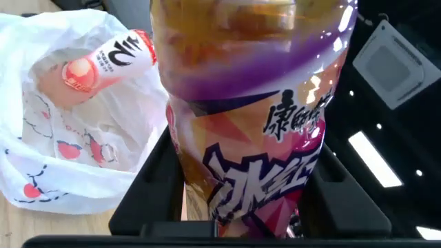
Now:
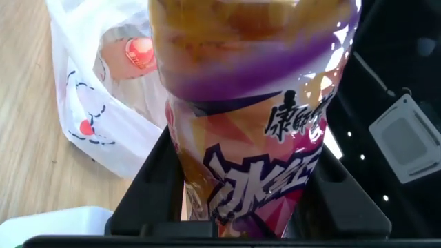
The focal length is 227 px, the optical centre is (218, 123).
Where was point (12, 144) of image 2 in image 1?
out of view
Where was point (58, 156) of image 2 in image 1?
[12, 225]
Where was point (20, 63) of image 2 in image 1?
out of view
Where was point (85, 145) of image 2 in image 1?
[37, 205]
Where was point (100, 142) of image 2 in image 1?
[52, 199]
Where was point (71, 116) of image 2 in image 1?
[11, 183]
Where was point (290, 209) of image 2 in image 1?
on the gripper
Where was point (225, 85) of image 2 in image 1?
on the gripper
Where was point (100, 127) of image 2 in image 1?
[47, 183]
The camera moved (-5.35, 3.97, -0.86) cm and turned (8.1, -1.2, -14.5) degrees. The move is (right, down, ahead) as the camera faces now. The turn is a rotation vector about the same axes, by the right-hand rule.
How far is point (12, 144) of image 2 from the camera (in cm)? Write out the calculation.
Same point in image 1: out of view, so can't triangulate
Estimated depth: about 15.4 cm
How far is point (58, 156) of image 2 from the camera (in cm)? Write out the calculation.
Same point in image 1: (12, 225)
Lens distortion: small
Without the rotation = (12, 225) rotated by (-8.1, 1.2, 14.5) degrees = (-15, 205)
Parallax in x = -15 - 58 = -73 px
Pixels from centre = -15 - 218 = -233 px
Depth = (focal length * move right - pixels from centre * move ahead) / parallax = (227 * (-5.35) - (-233) * (-0.86)) / (-73) = (-1214.45 - 200.38) / (-73) = -1414.83 / (-73) = 19.4 cm
